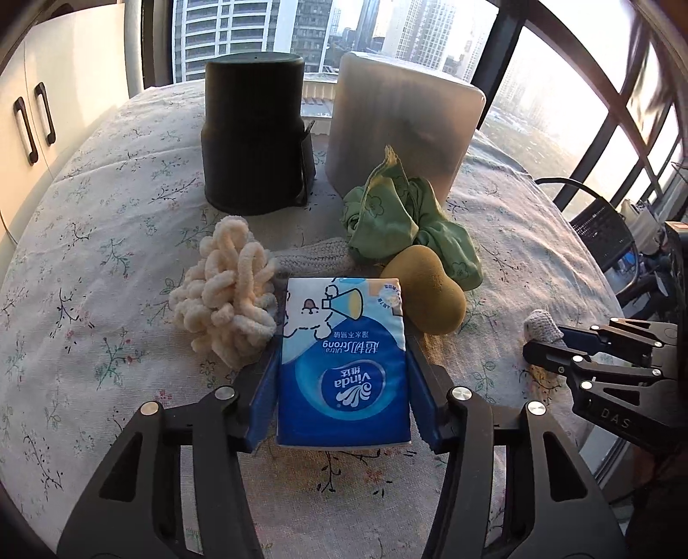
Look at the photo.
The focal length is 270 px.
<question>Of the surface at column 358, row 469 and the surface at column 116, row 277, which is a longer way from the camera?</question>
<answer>the surface at column 116, row 277</answer>
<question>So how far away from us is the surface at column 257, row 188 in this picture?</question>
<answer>0.178 meters</answer>
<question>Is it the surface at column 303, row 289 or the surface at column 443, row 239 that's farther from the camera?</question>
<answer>the surface at column 443, row 239</answer>
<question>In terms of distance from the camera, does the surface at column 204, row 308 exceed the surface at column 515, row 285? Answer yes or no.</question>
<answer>no</answer>
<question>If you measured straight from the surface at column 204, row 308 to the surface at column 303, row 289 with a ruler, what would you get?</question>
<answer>0.045 meters</answer>
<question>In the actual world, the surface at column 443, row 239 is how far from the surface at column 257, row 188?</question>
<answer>0.132 meters</answer>
